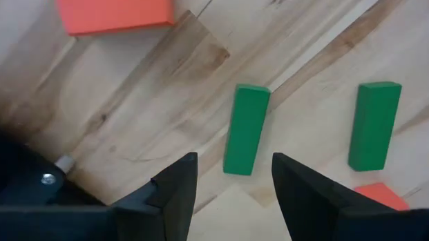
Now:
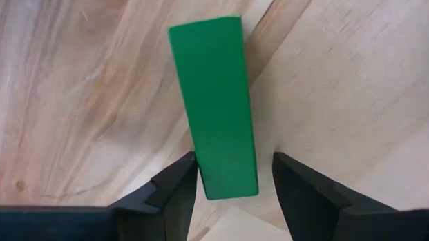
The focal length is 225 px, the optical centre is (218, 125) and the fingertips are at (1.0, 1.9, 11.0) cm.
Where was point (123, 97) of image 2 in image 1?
[196, 112]
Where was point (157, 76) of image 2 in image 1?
[219, 104]
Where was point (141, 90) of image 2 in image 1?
[208, 109]
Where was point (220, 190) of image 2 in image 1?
[232, 168]
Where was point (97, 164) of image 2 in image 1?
[167, 144]
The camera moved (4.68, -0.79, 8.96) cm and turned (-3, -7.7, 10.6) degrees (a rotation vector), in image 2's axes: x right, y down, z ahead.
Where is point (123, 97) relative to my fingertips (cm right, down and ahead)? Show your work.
Same point in image 1: (196, 112)
Lens distortion: small
Corrected for the turn = (196, 112) rotated by (3, 7.7, -10.6) degrees = (223, 102)
Shift in x = 223 - 123 = 100 px
Pixels from centre = 223 - 218 = 5 px
Depth = (focal length * move right - pixels from centre * move ahead) / shift = (225 * 4.68 - 5 * 8.96) / 100 = (1053 - 44.8) / 100 = 1008.2 / 100 = 10.1 cm
Right of the camera = (x - centre x) * depth / focal length = (123 - 218) * 10.1 / 225 = -4.3 cm
Down from the camera = (y - centre y) * depth / focal length = (97 - 125) * 10.1 / 225 = -1.3 cm
From the fingertips = (right, down, depth) - fingertips = (-4.3, -1.3, 10.1) - (1.0, 1.9, 11.0) = (-5.3, -3.2, -0.9) cm
Is that point where the fingertips would close? no
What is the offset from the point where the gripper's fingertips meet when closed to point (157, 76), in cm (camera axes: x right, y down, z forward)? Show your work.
Same point in image 1: (219, 104)
Lens distortion: small
Corrected for the turn = (219, 104) rotated by (3, 7.7, -10.6) degrees = (244, 89)
Shift in x = 244 - 157 = 87 px
Pixels from centre = 244 - 218 = 26 px
Depth = (focal length * move right - pixels from centre * move ahead) / shift = (225 * 4.68 - 26 * 8.96) / 87 = (1053 - 232.96) / 87 = 820.04 / 87 = 9.4 cm
Right of the camera = (x - centre x) * depth / focal length = (157 - 218) * 9.4 / 225 = -2.5 cm
Down from the camera = (y - centre y) * depth / focal length = (76 - 125) * 9.4 / 225 = -2.0 cm
From the fingertips = (right, down, depth) - fingertips = (-2.5, -2.0, 9.4) - (1.0, 1.9, 11.0) = (-3.5, -3.9, -1.6) cm
Is that point where the fingertips would close? no
